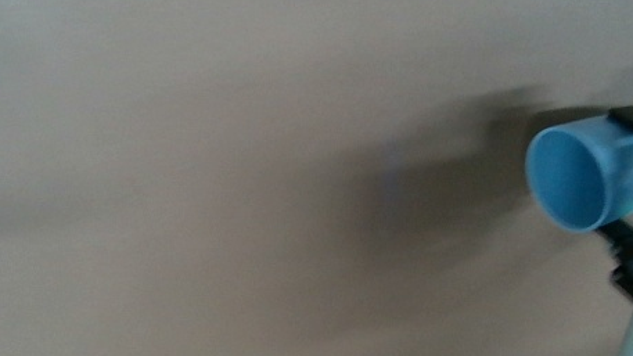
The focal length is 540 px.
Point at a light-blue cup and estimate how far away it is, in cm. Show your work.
Position in the image: (583, 182)
Edges: (578, 121), (611, 221)
Size in pixels = √((611 − 578)² + (221 − 121)²) = 105 px
True size ≈ 7.3 cm
Depth = focal length × true size / size in pixels = 540 × 7.3 / 105 = 37.5 cm
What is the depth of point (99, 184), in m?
0.39
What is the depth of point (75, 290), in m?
0.42
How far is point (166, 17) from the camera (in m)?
0.34
